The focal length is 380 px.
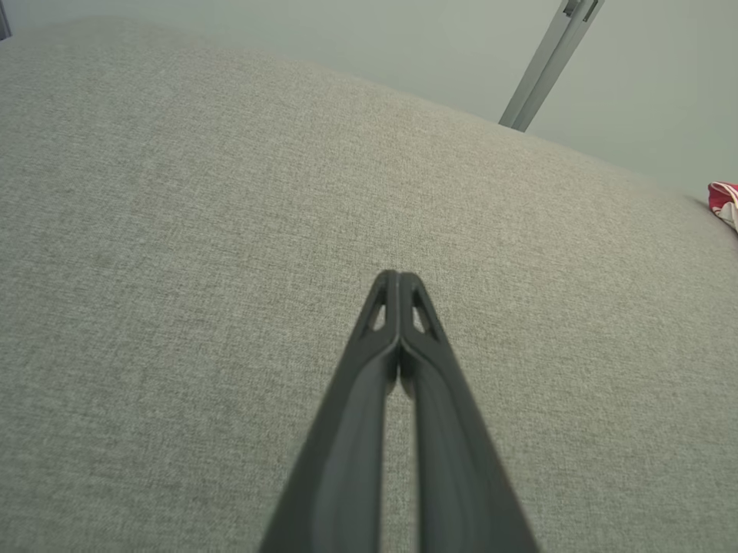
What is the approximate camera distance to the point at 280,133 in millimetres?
269

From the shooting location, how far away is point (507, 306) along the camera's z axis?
21.8cm

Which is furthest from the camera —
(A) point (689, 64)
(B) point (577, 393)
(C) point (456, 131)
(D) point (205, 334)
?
(A) point (689, 64)

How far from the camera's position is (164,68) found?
0.966 ft

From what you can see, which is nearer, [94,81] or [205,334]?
[205,334]

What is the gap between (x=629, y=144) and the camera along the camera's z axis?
2.414 ft

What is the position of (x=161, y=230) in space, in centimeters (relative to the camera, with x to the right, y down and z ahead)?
(-10.5, -2.4, 19.2)

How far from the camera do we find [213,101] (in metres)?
0.276

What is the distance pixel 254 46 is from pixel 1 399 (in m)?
0.362

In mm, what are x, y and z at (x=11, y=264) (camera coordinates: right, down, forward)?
(-156, -5, 164)

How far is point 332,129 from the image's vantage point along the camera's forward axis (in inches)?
11.46

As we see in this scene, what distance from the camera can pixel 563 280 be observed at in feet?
0.801

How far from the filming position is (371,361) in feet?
0.238

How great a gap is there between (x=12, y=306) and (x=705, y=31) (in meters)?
0.942

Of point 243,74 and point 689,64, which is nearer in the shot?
point 243,74

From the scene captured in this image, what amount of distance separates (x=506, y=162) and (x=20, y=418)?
0.358 metres

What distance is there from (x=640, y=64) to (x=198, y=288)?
2.697 ft

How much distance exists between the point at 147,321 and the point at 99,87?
0.666ft

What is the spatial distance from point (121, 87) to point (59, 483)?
25.6 centimetres

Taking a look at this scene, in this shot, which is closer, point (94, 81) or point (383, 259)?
point (383, 259)

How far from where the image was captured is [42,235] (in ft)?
0.576

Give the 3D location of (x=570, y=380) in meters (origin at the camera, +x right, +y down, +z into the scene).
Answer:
(0.108, 0.056, 0.198)

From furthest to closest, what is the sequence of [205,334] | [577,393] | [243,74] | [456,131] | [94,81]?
1. [456,131]
2. [243,74]
3. [94,81]
4. [577,393]
5. [205,334]
